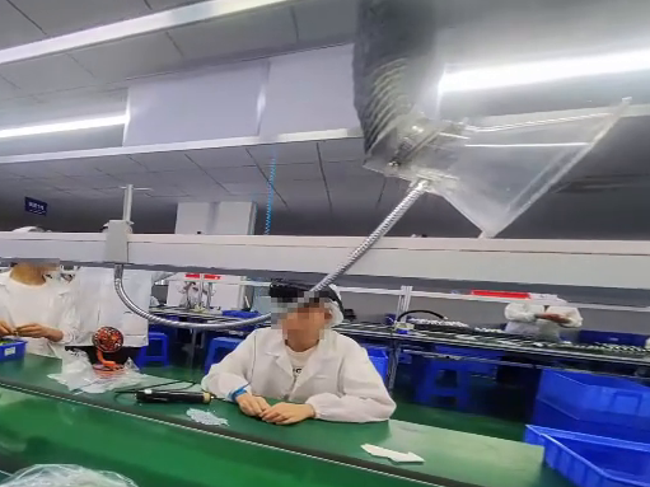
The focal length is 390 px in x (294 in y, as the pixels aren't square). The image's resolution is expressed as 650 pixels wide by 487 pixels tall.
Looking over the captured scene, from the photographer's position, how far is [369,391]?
1093 millimetres

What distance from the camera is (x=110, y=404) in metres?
0.790

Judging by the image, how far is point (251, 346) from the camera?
3.962ft

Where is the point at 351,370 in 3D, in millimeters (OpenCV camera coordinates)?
(84, 467, 1141)

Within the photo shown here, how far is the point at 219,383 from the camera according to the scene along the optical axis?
101.4 cm

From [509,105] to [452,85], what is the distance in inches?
4.67

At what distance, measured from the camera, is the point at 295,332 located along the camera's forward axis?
1162mm

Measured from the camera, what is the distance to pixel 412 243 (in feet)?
1.582

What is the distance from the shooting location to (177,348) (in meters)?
4.745

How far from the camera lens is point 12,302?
4.059ft

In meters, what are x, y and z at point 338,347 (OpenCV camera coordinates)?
(0.048, 0.397, 1.197)

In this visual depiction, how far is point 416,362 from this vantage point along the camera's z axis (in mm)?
4118

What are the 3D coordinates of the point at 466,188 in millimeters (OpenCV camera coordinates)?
(134, -69, 531)
